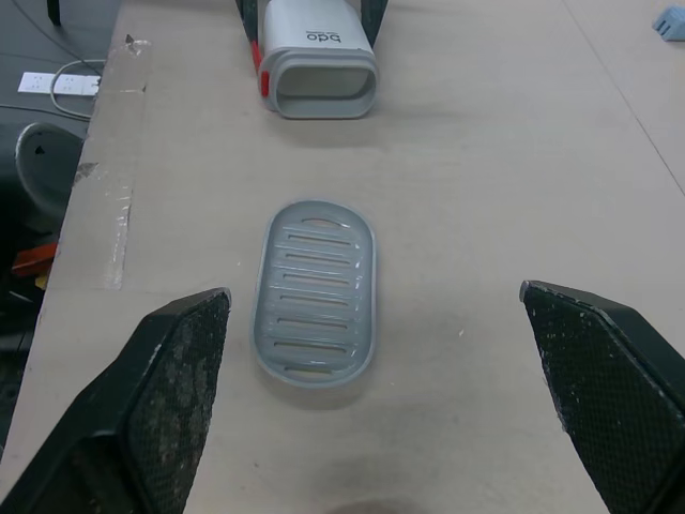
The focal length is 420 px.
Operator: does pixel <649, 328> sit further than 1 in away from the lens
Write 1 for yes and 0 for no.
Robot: 1
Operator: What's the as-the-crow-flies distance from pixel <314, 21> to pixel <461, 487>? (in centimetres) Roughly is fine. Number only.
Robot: 25
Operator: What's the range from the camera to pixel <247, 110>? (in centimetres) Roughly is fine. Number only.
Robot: 26
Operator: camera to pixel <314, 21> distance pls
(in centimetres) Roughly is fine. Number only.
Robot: 24
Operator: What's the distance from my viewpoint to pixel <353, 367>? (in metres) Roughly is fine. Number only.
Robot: 0.17
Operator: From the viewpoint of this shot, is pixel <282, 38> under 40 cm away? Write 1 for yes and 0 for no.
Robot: 1
